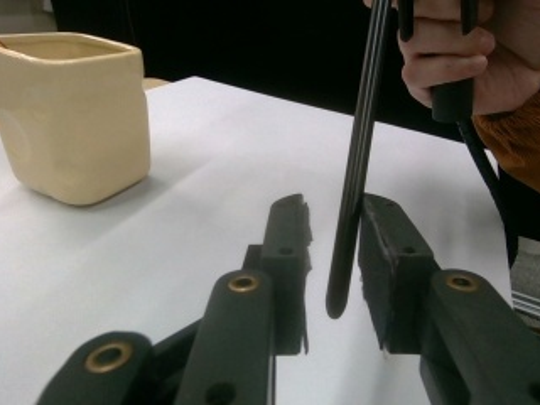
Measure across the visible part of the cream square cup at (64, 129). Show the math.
Actual span ≈ 13.7 cm
Endpoints: (55, 32), (72, 203)
Apparent span = √((72 − 55)² + (203 − 32)²) = 172 px
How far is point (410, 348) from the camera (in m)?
0.082
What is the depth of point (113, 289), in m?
0.219
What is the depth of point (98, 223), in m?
0.268
